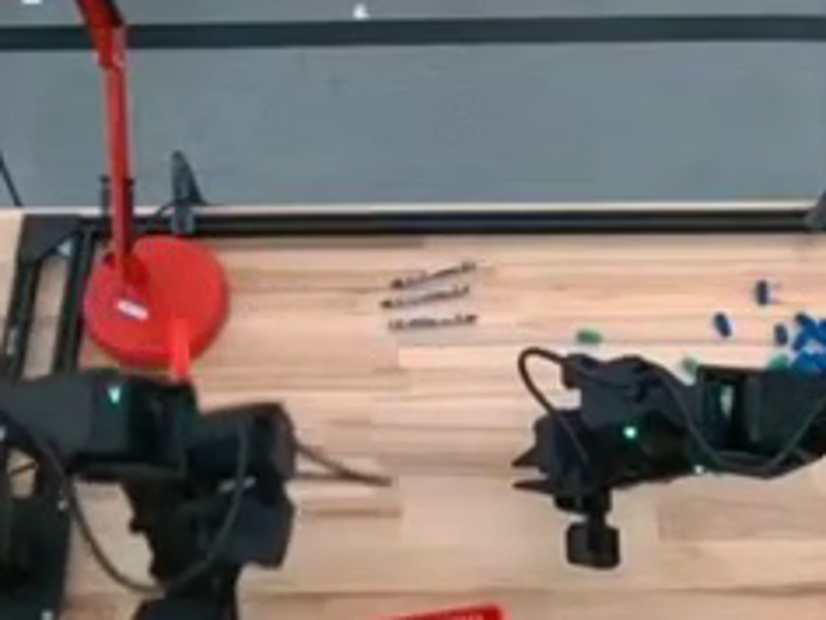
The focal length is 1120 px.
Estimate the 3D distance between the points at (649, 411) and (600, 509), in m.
0.149
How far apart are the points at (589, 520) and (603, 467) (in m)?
0.049
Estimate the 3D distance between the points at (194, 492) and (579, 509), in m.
0.319
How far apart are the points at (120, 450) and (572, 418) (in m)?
0.348
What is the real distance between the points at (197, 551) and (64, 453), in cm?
14.0
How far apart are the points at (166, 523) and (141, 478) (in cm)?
6.8
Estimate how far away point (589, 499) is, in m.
0.942
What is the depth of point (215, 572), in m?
0.857
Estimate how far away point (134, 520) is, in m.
0.839
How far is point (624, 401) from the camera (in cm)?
82.5
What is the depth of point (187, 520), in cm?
83.0
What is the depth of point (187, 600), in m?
0.808
